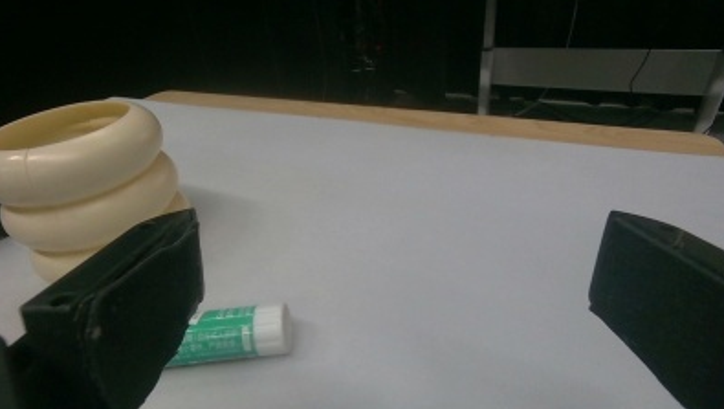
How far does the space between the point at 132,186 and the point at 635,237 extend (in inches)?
9.75

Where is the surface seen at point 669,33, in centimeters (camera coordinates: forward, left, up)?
(141.9, -109.1, 60.5)

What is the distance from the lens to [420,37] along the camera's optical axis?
174.1 centimetres

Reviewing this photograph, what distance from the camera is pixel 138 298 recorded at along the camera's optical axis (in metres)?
0.064

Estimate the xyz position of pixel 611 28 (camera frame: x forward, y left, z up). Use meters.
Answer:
(1.482, -0.925, 0.654)

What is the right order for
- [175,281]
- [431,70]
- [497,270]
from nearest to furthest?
[175,281] < [497,270] < [431,70]

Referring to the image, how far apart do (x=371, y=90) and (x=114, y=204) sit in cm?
187.1

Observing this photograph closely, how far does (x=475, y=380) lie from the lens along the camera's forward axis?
0.605ft

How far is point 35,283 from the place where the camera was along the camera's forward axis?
10.53 inches

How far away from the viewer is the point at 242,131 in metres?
0.462

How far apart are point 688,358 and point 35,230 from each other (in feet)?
0.926

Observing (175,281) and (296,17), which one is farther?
(296,17)

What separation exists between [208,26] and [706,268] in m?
1.491

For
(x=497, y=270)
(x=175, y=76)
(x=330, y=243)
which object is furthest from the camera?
(x=175, y=76)

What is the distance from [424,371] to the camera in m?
0.191

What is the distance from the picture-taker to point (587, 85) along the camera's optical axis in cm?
152.1

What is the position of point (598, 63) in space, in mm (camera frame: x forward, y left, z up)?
(1456, -862, 515)

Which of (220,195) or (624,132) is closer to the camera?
(220,195)

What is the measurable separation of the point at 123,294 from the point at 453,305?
188 mm

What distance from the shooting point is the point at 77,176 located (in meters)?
0.211

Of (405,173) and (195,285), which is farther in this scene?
(405,173)

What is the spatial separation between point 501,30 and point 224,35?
107.2cm

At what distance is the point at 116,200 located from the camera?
0.229m
